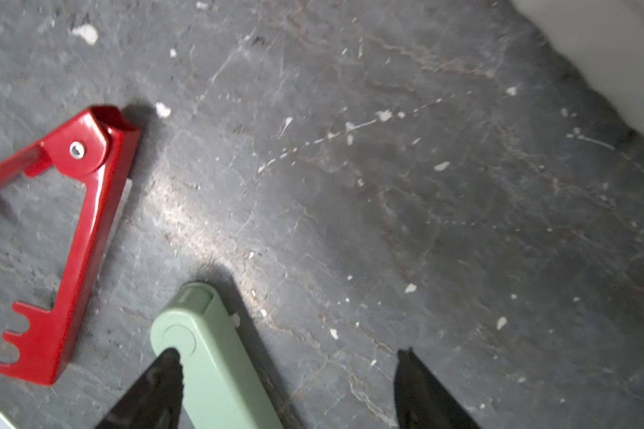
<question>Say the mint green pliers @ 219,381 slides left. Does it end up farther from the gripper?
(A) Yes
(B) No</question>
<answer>A</answer>
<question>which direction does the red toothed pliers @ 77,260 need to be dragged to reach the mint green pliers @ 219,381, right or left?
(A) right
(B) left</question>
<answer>A</answer>
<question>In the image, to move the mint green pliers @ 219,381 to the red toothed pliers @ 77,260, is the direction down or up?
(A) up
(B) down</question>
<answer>A</answer>
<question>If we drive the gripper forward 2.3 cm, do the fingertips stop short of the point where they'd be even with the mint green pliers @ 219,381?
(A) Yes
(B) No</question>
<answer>A</answer>
